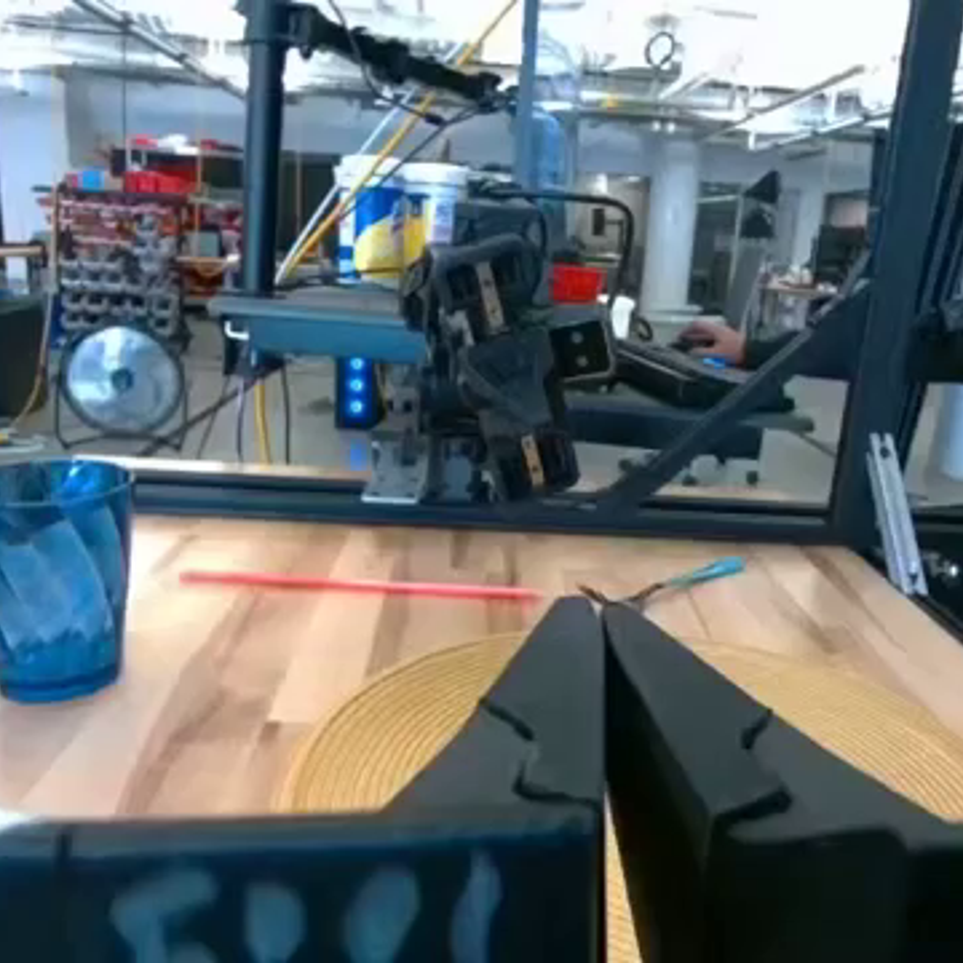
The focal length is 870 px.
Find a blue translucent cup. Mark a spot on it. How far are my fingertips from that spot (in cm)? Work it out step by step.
Where the fingertips would meet: at (609, 641), depth ≈ 11.0 cm
Blue translucent cup: at (36, 509), depth ≈ 37.1 cm
Forward = object depth − fingertip depth = 37.1 − 11.0 = 26.1 cm
Right of the fingertips ≈ -22.3 cm
Down from the fingertips ≈ -1.1 cm
Straight-line distance = √(forward² + right² + down²) = √(26.1² + (-22.3)² + (-1.1)²) = 34.3 cm
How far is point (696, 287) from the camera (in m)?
3.687
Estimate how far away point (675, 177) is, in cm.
363.8
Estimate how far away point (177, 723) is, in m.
0.384
